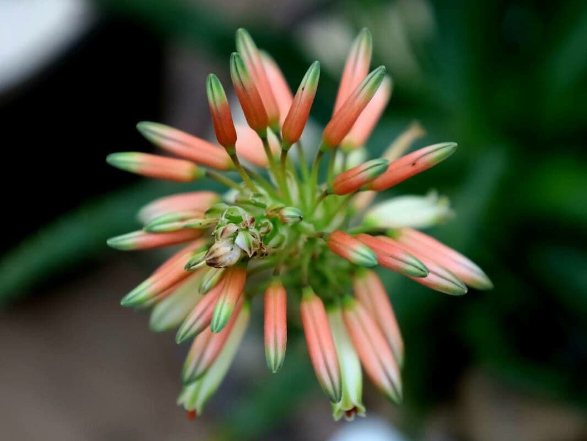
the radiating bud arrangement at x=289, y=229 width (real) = 9.7 centimetres
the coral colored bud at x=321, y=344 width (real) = 0.6 centimetres
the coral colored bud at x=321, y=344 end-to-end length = 2.8 centimetres
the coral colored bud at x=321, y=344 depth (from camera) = 21.6 centimetres
